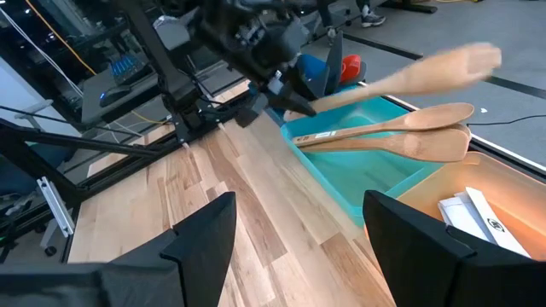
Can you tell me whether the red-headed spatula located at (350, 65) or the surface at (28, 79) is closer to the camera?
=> the red-headed spatula located at (350, 65)
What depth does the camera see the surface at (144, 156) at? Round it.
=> approximately 72 cm
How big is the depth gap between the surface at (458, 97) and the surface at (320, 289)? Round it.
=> approximately 131 cm
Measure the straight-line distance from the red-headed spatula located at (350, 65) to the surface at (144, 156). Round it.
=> approximately 56 cm
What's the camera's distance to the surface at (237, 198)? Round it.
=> approximately 53 cm
